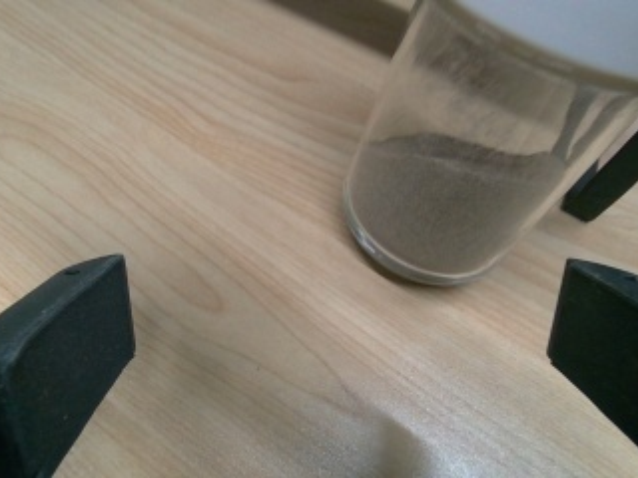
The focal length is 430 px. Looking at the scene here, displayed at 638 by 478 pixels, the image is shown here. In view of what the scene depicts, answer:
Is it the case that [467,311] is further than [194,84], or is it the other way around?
[194,84]

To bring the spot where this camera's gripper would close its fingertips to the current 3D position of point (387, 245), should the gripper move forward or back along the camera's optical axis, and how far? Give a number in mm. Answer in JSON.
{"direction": "forward", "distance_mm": 47}

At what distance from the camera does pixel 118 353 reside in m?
0.08

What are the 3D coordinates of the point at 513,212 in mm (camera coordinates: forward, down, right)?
(138, -8, 61)

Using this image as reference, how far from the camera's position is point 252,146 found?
202 mm

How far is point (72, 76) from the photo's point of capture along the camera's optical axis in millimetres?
204

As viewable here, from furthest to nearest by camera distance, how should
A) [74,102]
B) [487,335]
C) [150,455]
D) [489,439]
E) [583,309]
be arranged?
[74,102] → [487,335] → [489,439] → [150,455] → [583,309]

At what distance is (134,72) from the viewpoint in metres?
0.22

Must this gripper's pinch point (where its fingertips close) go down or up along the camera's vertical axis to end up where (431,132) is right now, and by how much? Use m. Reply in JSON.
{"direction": "up", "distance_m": 0.038}

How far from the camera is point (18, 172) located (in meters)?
0.16

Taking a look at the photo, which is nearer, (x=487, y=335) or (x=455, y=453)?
(x=455, y=453)

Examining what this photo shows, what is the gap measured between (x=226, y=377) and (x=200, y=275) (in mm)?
38

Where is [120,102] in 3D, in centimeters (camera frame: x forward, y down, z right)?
(20.1, -6.5, -9.4)

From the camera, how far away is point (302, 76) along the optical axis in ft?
0.82

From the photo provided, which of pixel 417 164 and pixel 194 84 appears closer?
pixel 417 164

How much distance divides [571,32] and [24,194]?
0.18 m

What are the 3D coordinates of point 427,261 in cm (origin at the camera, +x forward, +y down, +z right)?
(15.8, 0.8, 3.9)

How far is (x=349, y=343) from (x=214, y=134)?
0.379 feet

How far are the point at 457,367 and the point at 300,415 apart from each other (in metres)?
0.06

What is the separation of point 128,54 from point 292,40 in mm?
100

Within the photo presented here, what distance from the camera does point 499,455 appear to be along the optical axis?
0.14 metres

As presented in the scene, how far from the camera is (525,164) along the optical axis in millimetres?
124

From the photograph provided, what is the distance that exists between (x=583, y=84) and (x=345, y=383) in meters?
0.11

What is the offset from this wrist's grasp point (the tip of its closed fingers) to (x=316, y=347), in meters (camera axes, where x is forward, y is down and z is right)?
(0.034, 0.030, -0.005)

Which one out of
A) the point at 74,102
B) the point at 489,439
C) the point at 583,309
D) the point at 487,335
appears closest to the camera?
the point at 583,309

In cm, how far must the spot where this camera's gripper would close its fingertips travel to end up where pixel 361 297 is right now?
5.4

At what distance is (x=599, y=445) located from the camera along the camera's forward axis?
0.485ft
